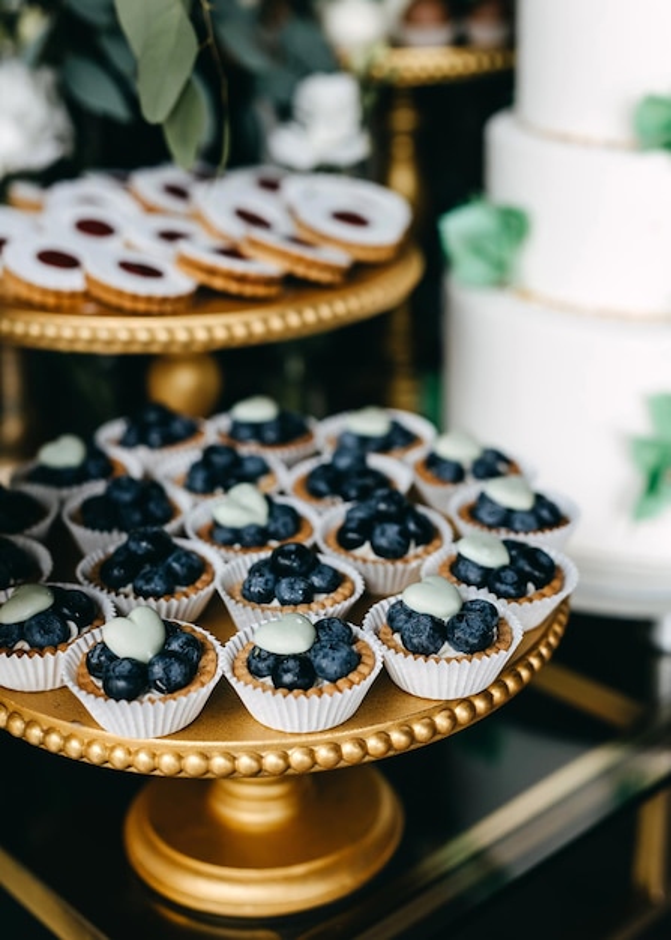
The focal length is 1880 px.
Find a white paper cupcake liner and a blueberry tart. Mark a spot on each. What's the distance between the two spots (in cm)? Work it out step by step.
White paper cupcake liner: at (146, 709), depth ~ 64.5 cm
Blueberry tart: at (443, 638), depth ~ 67.9 cm
Difference in the image plane ~ 10.6 cm
Depth difference = 67.9 - 64.5 = 3.4 cm
Total distance = sqrt(difference in the image plane**2 + depth difference**2) = sqrt(10.6**2 + 3.4**2) = 11.1 cm
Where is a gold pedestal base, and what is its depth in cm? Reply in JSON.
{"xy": [263, 838], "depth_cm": 76.6}
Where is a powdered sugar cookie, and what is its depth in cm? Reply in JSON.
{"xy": [349, 213], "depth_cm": 93.2}
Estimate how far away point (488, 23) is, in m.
1.178
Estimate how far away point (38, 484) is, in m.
0.800
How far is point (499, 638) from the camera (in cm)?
69.1
